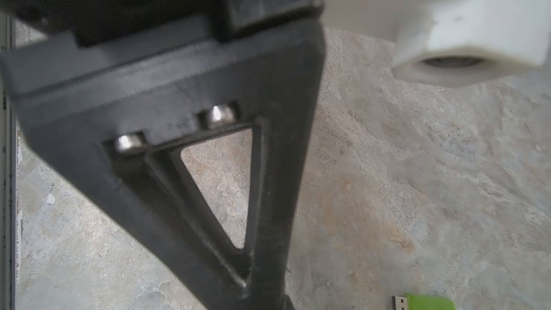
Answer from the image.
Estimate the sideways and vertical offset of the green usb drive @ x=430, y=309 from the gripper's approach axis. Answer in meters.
right: 0.152 m, down: 0.110 m

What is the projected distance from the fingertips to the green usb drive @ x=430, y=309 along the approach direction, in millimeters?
77 mm

